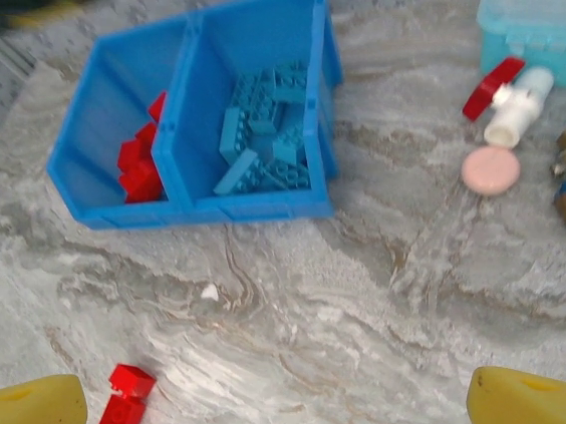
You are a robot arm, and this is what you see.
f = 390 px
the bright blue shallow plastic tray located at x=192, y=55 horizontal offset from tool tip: 0.087 m to the left.
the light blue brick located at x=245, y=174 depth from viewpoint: 0.435 m.
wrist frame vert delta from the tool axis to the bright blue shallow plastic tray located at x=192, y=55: 0.074 m up.
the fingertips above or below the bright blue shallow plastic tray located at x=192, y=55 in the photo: Below.
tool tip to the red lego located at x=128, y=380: 0.338 m.
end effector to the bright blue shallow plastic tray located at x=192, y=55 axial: 0.400 m.
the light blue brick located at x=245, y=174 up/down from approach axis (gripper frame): 0.047 m down.
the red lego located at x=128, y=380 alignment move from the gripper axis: 0.141 m to the left; 0.215 m down.
